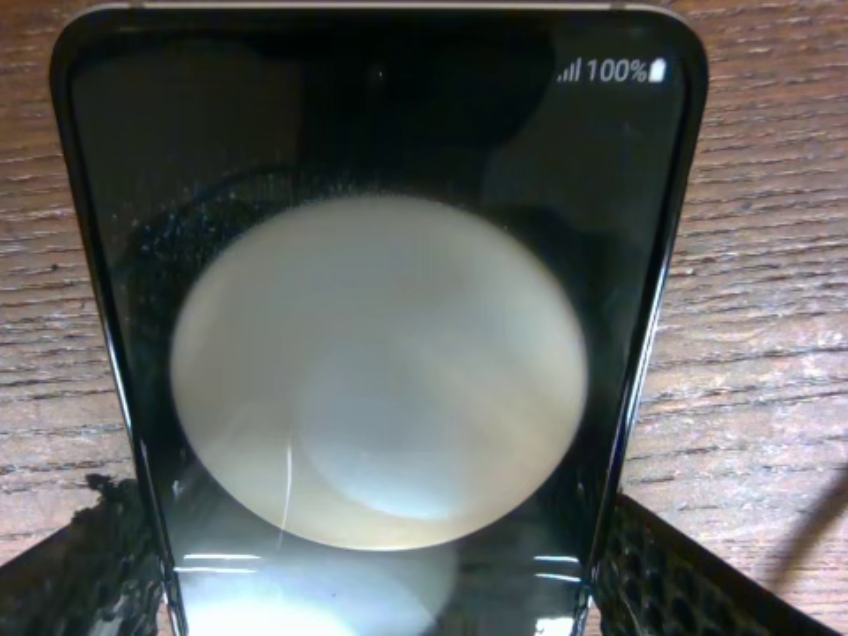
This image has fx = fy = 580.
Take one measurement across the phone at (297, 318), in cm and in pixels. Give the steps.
True span ≈ 6.9 cm
Endpoints: (103, 318), (654, 318)
Span in the image = 654 - 103 = 551 px
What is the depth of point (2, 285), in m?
0.08
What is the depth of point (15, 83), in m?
0.07
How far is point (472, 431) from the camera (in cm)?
7.5
